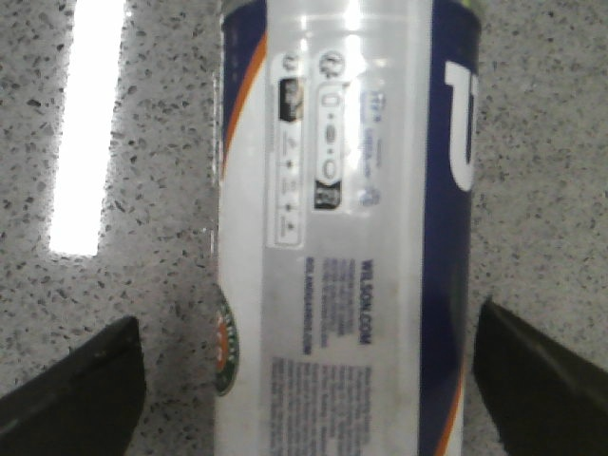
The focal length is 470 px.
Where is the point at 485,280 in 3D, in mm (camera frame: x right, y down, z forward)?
(77, 26, 195)

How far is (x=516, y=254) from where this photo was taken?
0.649 ft

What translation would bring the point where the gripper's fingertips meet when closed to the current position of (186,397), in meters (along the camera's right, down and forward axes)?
(-0.044, 0.032, 0.051)

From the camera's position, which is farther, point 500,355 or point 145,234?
point 145,234

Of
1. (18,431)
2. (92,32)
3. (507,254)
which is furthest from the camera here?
(507,254)

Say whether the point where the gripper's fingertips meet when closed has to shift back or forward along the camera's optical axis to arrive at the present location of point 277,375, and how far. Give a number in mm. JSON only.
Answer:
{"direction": "back", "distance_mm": 30}

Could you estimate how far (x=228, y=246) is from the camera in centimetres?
9.3

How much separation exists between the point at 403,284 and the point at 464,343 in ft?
0.081

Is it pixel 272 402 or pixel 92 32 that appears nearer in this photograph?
pixel 272 402

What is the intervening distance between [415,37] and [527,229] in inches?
5.67

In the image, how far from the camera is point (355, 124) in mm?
81

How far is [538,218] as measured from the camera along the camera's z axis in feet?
0.655

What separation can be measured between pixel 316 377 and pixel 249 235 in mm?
29

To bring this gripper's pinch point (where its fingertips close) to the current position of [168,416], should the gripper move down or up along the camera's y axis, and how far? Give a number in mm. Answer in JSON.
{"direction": "down", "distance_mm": 38}

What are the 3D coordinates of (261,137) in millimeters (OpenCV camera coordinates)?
(-7, -14, 85)

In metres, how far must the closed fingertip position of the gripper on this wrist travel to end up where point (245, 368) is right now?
0.030

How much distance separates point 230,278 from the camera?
92 mm

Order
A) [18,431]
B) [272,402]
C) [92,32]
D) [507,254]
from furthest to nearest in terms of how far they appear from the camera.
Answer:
[507,254]
[92,32]
[272,402]
[18,431]

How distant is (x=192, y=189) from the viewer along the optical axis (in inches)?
6.48

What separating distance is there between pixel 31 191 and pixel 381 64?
125mm

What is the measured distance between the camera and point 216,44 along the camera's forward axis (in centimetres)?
16.4

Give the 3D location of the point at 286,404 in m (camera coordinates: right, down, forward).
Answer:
(-0.003, 0.034, 0.086)

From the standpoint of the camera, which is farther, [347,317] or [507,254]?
[507,254]

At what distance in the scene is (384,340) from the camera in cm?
8.5

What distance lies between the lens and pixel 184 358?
16.7 centimetres
